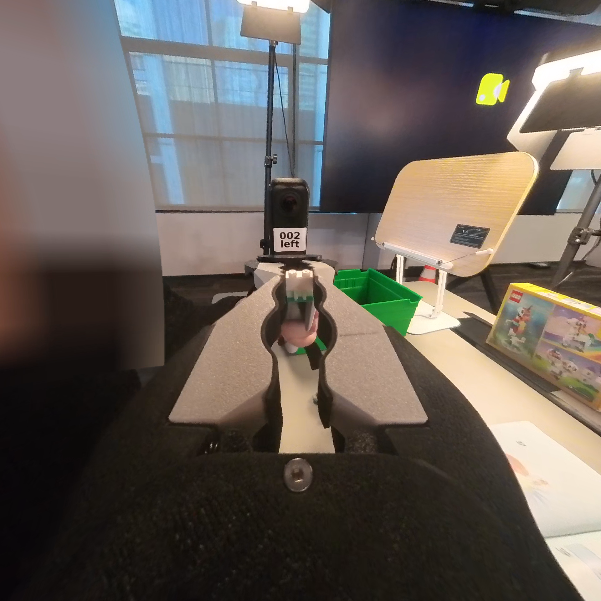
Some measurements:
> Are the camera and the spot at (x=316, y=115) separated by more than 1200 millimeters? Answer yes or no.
yes
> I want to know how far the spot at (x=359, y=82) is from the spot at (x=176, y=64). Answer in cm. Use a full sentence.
The distance separating the spot at (x=359, y=82) and the spot at (x=176, y=64) is roughly 202.1 centimeters.
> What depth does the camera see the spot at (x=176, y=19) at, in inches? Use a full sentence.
Along the camera's viewing axis, the spot at (x=176, y=19) is 85.3 inches out.
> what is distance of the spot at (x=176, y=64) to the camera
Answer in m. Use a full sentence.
The spot at (x=176, y=64) is at a depth of 2.287 meters.
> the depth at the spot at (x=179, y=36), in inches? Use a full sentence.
The spot at (x=179, y=36) sits 87.2 inches from the camera.
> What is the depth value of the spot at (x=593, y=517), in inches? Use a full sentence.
From the lens, the spot at (x=593, y=517) is about 10.1 inches away.
